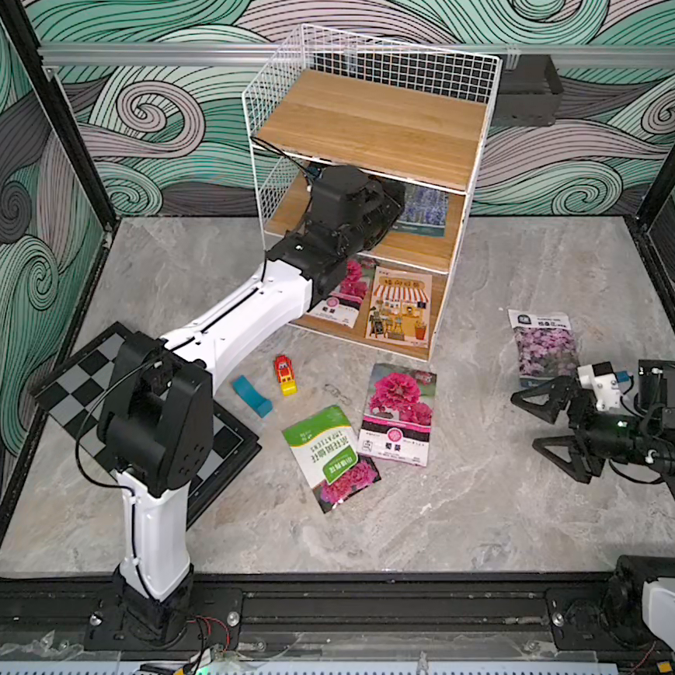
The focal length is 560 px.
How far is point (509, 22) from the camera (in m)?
0.951
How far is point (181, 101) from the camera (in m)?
1.071
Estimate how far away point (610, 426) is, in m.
0.691
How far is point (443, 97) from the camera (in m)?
0.830
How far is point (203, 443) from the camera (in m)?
0.531
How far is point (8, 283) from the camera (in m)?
0.925
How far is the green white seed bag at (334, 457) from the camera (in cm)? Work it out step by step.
Edges: (304, 472), (363, 442)
Physical size: about 10.3 cm
Size in the image = sqrt((363 - 304)^2 + (472 - 442)^2) = 66 px
Depth = focal length * physical size / size in the image = 560 * 10.3 / 66 = 87.4 cm
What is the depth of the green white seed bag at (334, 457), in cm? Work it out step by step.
Edges: (313, 416), (354, 498)
Physical size: about 14.8 cm
Size in the image = sqrt((354 - 313)^2 + (498 - 416)^2) = 92 px
Depth = focal length * physical size / size in the image = 560 * 14.8 / 92 = 90.1 cm
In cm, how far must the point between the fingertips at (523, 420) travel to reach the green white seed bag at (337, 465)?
29.4
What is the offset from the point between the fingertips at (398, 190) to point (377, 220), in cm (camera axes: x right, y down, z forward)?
-3.8, 5.4, -10.1
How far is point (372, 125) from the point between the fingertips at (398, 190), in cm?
12.2
